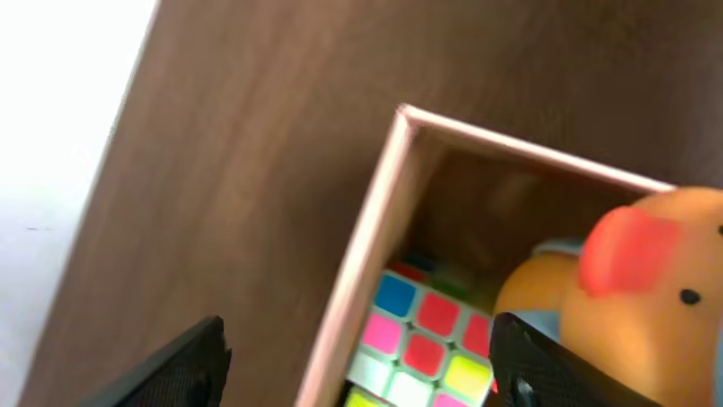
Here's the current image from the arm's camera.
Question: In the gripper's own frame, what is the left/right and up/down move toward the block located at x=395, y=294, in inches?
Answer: Right 0.6 in, then down 1.2 in.

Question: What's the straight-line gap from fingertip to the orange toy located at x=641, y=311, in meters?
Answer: 0.061 m.

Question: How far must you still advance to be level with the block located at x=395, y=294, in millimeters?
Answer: 53 mm.

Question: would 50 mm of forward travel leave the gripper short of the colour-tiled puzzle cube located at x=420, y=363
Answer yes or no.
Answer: No.

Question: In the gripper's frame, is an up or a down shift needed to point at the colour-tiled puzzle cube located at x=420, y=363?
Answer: Down.

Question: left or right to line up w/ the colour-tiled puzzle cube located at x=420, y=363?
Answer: Right.

